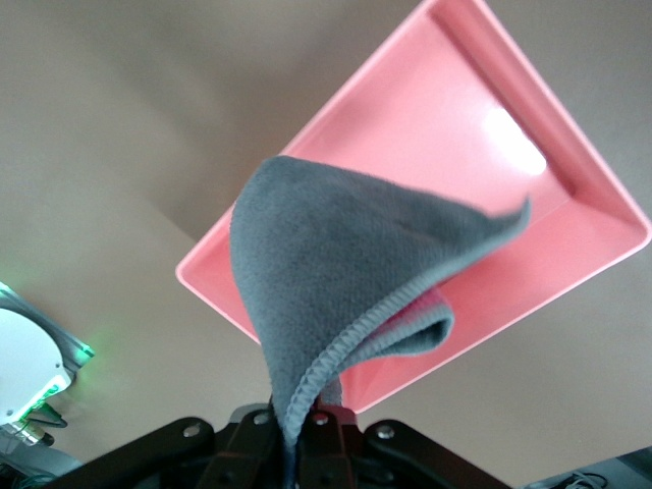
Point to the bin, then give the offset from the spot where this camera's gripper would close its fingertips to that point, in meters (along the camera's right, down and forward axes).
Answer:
[478,133], offset (0.151, -0.165, 0.205)

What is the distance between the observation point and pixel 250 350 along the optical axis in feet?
1.76

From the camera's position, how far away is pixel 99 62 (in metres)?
0.38

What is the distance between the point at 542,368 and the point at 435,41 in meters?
0.41

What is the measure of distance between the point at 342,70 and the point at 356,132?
5.7cm

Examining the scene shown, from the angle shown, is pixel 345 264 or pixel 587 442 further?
pixel 587 442

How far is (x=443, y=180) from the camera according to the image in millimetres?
394

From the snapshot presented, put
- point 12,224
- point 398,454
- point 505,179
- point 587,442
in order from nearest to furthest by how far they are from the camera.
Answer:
1. point 398,454
2. point 505,179
3. point 12,224
4. point 587,442

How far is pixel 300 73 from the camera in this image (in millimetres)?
362

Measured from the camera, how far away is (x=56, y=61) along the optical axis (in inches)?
15.07

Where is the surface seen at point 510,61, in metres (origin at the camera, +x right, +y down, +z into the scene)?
(0.124, -0.125, 0.266)

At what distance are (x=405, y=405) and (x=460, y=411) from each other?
76 mm

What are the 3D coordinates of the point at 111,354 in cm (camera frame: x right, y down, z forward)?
(-31.8, 15.8, 57.3)

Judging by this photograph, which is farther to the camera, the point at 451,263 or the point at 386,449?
the point at 451,263

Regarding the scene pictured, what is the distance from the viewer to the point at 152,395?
0.61m

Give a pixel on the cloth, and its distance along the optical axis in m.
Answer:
(336, 275), 0.132 m

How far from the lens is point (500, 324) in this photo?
343 mm

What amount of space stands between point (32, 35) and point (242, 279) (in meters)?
0.39

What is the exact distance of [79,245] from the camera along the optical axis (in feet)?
1.59
